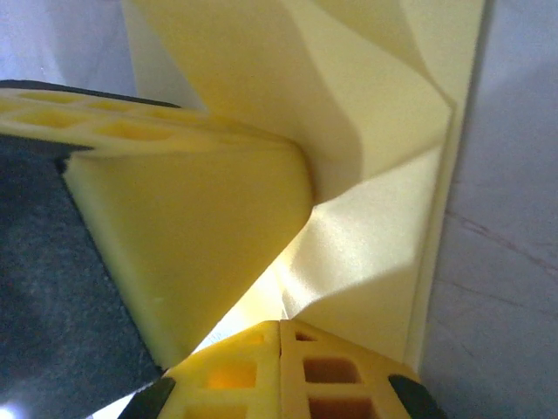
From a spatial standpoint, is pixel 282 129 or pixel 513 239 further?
pixel 282 129

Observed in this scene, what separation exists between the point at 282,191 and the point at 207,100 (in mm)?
39

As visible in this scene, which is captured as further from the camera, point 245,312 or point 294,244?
point 245,312

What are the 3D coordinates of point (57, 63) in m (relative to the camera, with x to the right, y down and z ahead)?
(-0.099, -0.067, 0.153)

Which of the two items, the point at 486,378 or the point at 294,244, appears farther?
the point at 294,244

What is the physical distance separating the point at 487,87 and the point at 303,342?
0.197ft

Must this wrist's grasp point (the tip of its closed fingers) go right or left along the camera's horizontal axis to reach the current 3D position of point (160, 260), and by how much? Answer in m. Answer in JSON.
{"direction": "left", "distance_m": 0.017}

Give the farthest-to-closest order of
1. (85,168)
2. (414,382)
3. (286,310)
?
1. (286,310)
2. (414,382)
3. (85,168)

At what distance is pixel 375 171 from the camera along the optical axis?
2.29 inches

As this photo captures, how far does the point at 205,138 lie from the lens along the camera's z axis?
5.6 centimetres

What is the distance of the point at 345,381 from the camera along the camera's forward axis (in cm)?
7.2

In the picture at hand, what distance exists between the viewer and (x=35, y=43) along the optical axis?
0.543 ft

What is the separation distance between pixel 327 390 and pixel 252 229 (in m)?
0.031

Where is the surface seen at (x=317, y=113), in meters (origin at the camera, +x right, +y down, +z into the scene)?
(0.008, -0.018, 0.063)

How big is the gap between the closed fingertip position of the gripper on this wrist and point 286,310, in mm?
10

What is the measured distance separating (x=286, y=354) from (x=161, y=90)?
0.078m

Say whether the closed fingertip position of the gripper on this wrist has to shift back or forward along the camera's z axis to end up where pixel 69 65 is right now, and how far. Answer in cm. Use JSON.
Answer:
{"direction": "forward", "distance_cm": 5.0}

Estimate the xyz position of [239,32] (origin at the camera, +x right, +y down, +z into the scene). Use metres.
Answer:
(-0.007, -0.036, 0.070)

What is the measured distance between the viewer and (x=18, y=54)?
19.3 cm

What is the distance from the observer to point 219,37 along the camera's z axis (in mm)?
74

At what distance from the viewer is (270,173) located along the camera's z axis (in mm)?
57

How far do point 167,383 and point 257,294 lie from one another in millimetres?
39

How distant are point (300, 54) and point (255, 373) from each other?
63mm

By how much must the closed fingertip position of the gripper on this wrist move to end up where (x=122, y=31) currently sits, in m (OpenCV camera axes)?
(-0.048, -0.089, 0.010)

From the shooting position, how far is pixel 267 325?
86 millimetres

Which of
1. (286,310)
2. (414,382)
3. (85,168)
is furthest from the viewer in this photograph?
(286,310)

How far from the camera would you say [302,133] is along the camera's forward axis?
66mm
